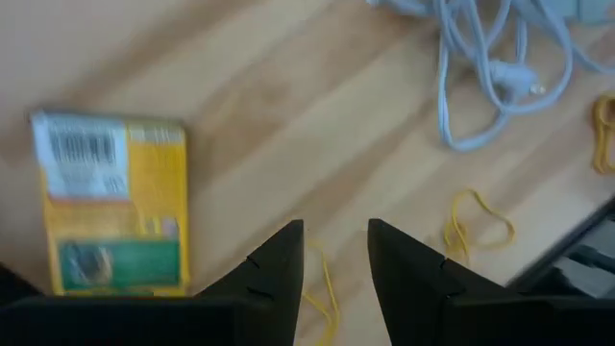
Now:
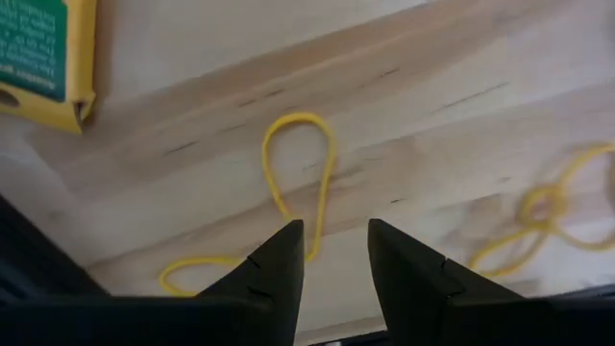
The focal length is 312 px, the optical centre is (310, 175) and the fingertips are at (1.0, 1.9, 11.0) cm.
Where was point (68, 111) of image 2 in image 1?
[180, 289]
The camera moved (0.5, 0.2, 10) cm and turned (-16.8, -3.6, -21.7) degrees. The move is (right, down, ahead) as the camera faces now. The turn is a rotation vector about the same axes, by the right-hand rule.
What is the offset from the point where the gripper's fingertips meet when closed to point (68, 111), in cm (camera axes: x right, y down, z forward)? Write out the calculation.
Same point in image 1: (180, 289)
Lens distortion: small
Without the rotation = (180, 289) rotated by (16.8, 3.6, 21.7) degrees = (192, 145)
Disparity in x = 192 - 68 = 124 px
Pixels from centre = 192 - 310 = -118 px
Depth = (focal length * move right - pixels from centre * move ahead) / disparity = (312 * 0.5 - (-118) * 10) / 124 = (156 - (-1180)) / 124 = 1336 / 124 = 10.8 cm
Right of the camera = (x - centre x) * depth / focal length = (68 - 310) * 10.8 / 312 = -8.4 cm
Down from the camera = (y - centre y) * depth / focal length = (111 - 175) * 10.8 / 312 = -2.2 cm
Offset = (right, down, depth) - fingertips = (-8.4, -2.2, 10.8) - (1.0, 1.9, 11.0) = (-9.4, -4.1, -0.2) cm
Between the fingers? no
